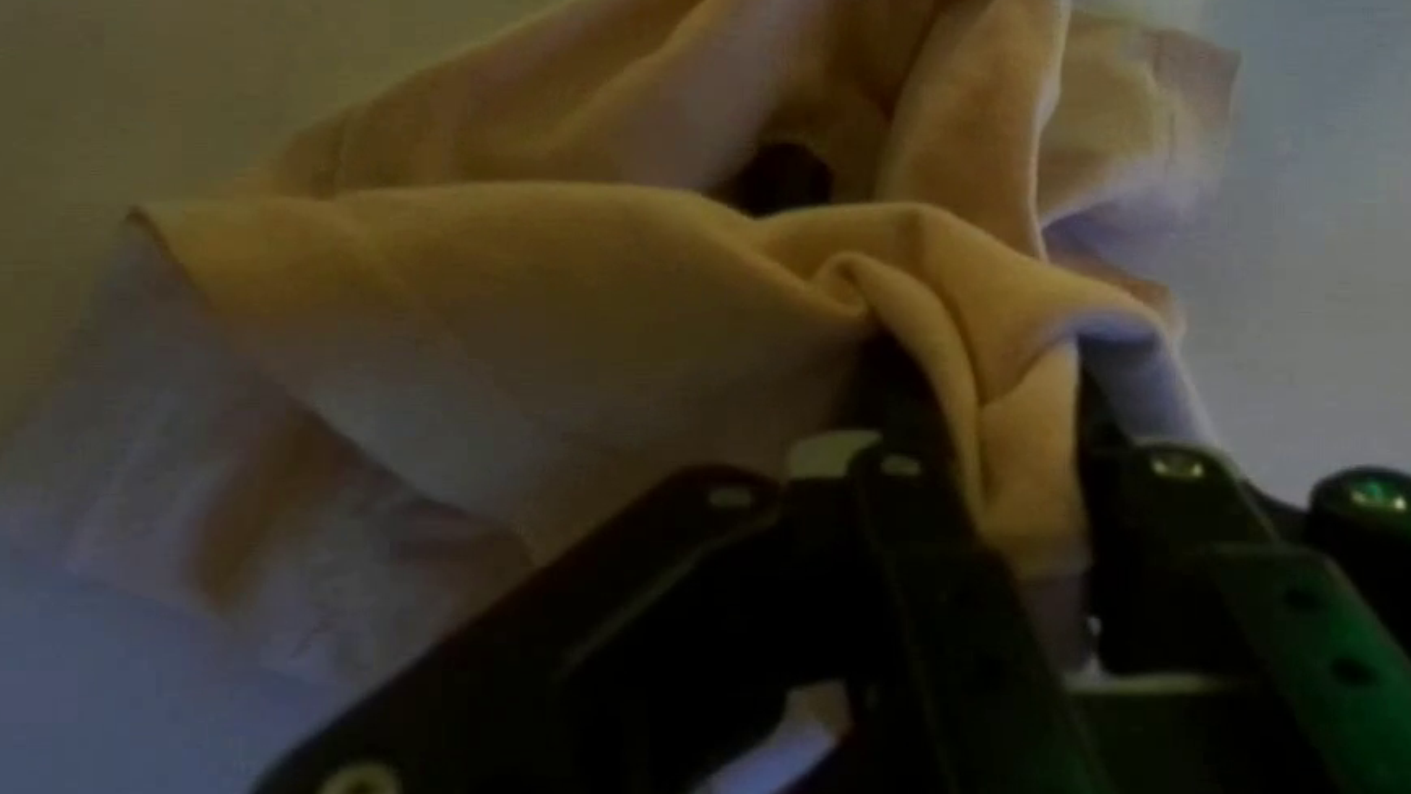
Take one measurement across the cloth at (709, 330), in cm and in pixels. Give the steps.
Real span ≈ 24.6 cm
Edges: (217, 616), (1205, 44)
Apparent span = √((1205 − 217)² + (616 − 44)²) = 1142 px
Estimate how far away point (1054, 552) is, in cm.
13.1
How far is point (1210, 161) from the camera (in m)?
0.28
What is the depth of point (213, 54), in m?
0.23
